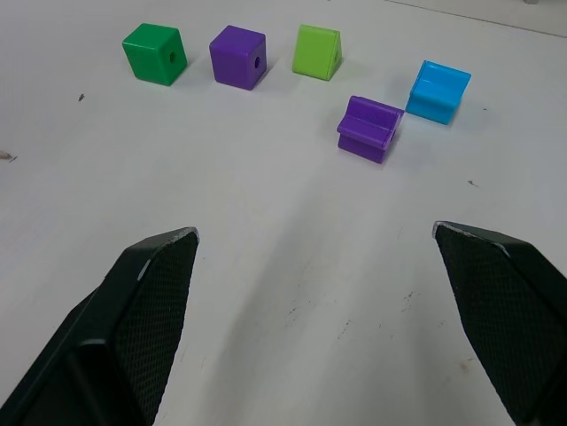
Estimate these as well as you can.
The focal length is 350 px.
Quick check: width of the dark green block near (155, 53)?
About 1.5 inches across.
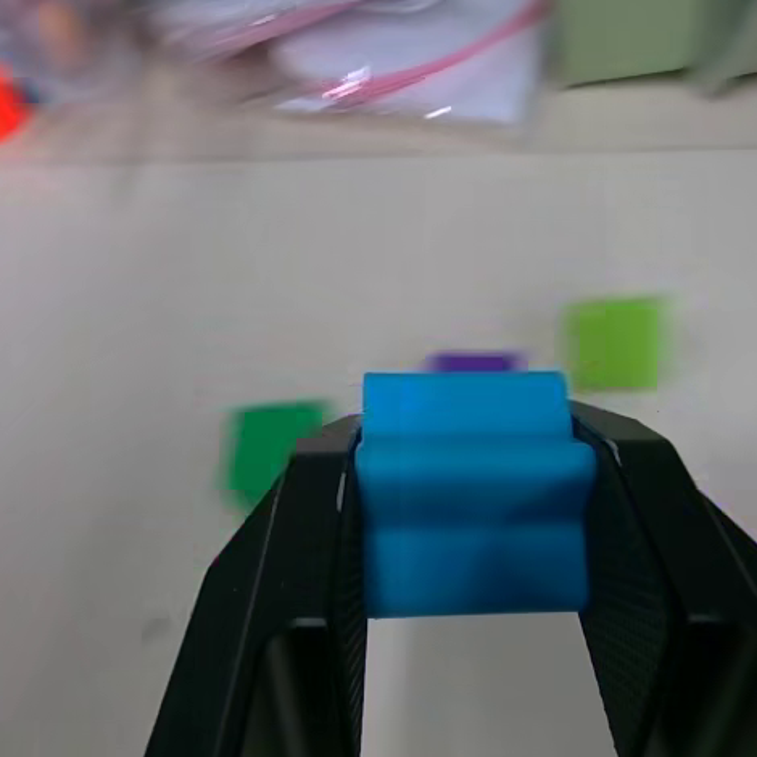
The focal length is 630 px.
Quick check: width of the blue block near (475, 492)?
About 1.1 inches across.
